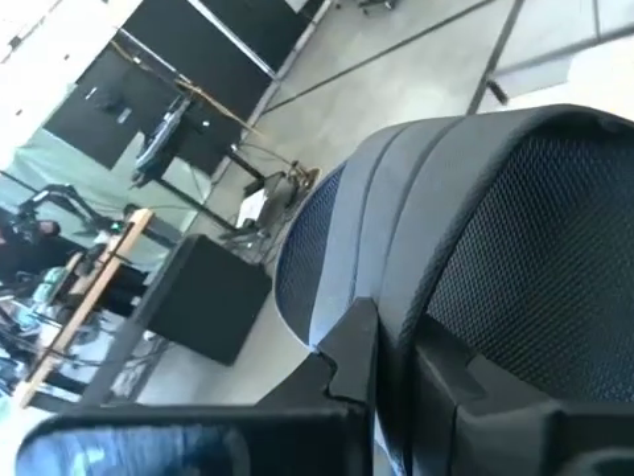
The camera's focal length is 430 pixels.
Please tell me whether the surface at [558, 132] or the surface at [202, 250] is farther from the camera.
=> the surface at [202, 250]
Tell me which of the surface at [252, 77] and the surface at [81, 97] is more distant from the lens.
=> the surface at [252, 77]
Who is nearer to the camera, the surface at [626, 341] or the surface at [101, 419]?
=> the surface at [101, 419]
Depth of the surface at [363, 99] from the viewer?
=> 3.48 metres
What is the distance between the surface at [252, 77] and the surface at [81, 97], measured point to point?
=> 2.61 metres
